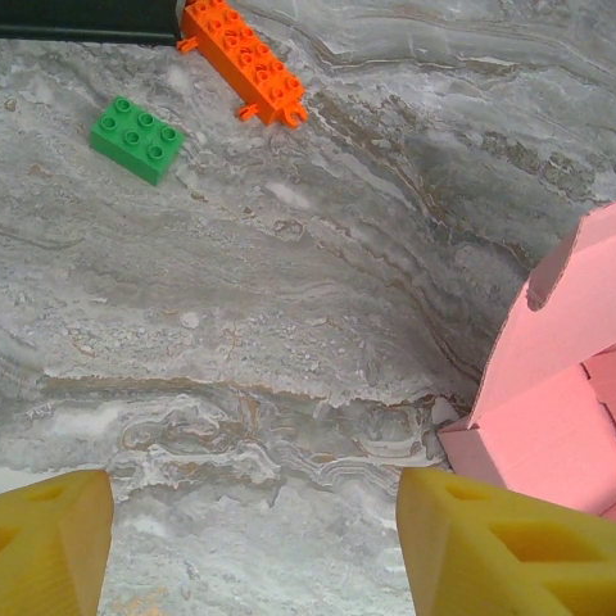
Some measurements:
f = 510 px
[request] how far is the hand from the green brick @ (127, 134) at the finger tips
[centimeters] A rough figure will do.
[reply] ~26 cm
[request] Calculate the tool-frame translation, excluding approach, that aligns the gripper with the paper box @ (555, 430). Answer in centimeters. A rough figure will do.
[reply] 22 cm right; 16 cm down
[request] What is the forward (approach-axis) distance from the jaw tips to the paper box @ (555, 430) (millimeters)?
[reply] ~218 mm
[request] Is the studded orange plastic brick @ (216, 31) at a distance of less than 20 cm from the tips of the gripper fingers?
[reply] no
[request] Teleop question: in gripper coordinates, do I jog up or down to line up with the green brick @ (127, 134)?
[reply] up
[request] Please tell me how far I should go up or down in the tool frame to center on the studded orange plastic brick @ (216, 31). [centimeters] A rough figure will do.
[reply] 10 cm up
